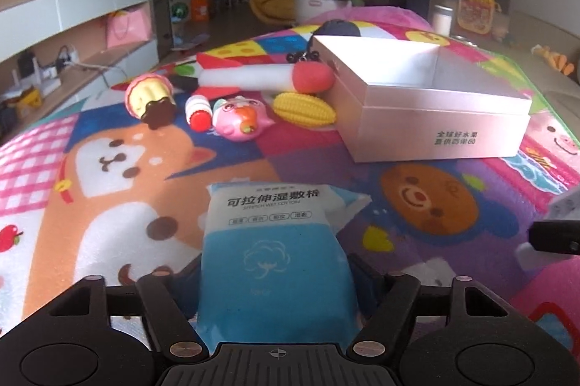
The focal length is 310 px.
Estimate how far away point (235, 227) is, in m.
0.131
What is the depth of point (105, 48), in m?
1.848
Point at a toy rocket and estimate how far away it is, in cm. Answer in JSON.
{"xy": [263, 76], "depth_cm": 30.7}
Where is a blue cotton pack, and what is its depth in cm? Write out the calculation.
Position in the image: (272, 266)
Opposite edges: (201, 265), (350, 269)
Apparent size = sqrt((350 - 201)^2 + (269 - 265)^2) = 149 px
Real size: about 5.9 cm
Depth = focal length * real size / apparent size = 310 * 5.9 / 149 = 12.3 cm
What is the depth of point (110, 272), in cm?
16.8
